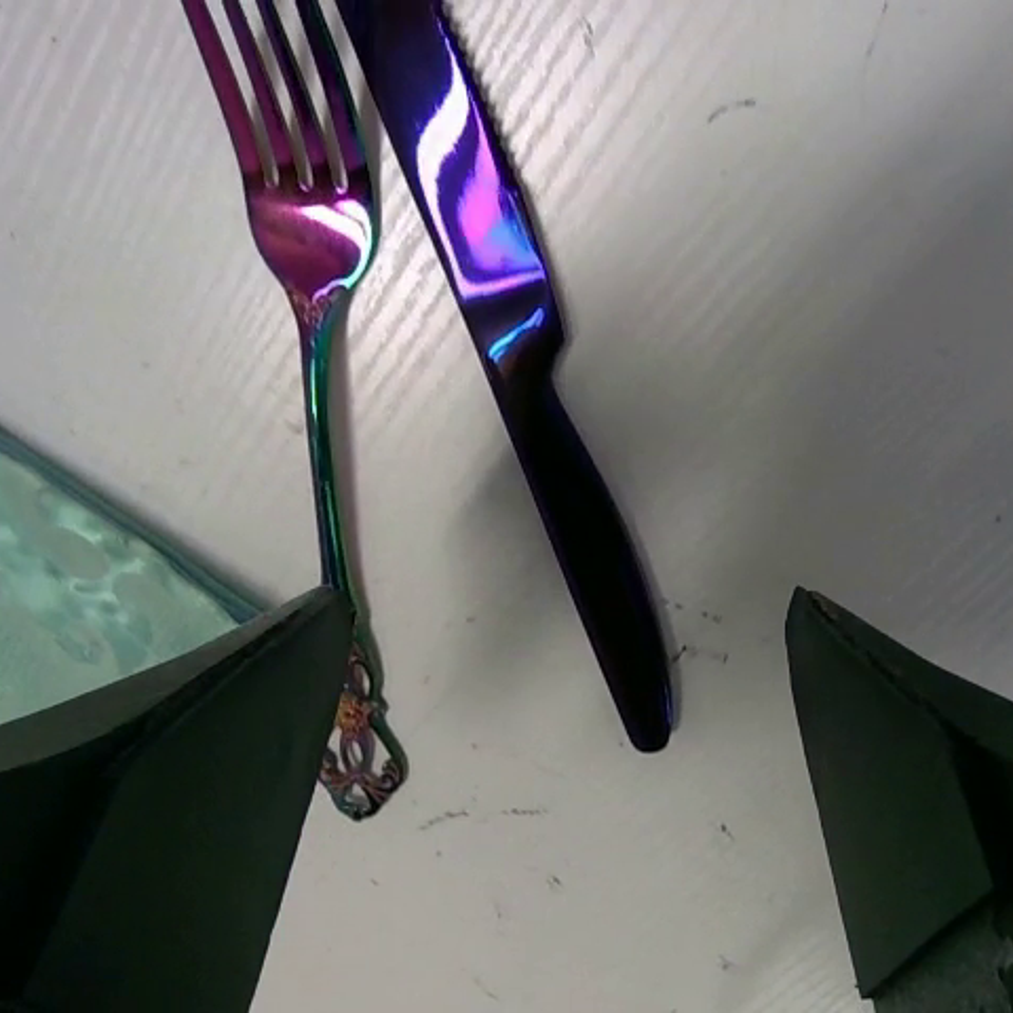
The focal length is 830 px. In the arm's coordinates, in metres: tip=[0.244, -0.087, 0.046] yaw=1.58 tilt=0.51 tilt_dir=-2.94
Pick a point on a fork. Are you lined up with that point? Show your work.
Fork: pixel (309, 199)
Where the gripper would land: (592, 533)
Offset right in the image ≈ -0.055 m
Offset up in the image ≈ 0.069 m
Image right, in the arm's axes = (cos(yaw), sin(yaw)) = (cos(1.58), sin(1.58)) = (-0.009, 1.000)
Image up, in the arm's axes = (-sin(yaw), cos(yaw)) = (-1.000, -0.009)
Move = offset right × image right + offset up × image up = -0.055 × (-0.009, 1.000) + 0.069 × (-1.000, -0.009) = (-0.069, -0.056) m
New position = tip + move = (0.244, -0.087) + (-0.069, -0.056) = (0.175, -0.143) m
Length of the move = √((-0.069)² + (-0.056)²) = 0.089 m
Lined up (within 0.02 m)? 0.089 ≥ 0.02, so no
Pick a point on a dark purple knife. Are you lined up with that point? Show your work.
Dark purple knife: pixel (435, 117)
Where the gripper would land: (592, 533)
Offset right in the image ≈ -0.029 m
Offset up in the image ≈ 0.083 m
Image right, in the arm's axes = (cos(yaw), sin(yaw)) = (cos(1.58), sin(1.58)) = (-0.009, 1.000)
Image up, in the arm's axes = (-sin(yaw), cos(yaw)) = (-1.000, -0.009)
Move = offset right × image right + offset up × image up = -0.029 × (-0.009, 1.000) + 0.083 × (-1.000, -0.009) = (-0.083, -0.030) m
New position = tip + move = (0.244, -0.087) + (-0.083, -0.030) = (0.161, -0.117) m
Length of the move = √((-0.083)² + (-0.030)²) = 0.088 m
Lined up (within 0.02 m)? 0.088 ≥ 0.02, so no
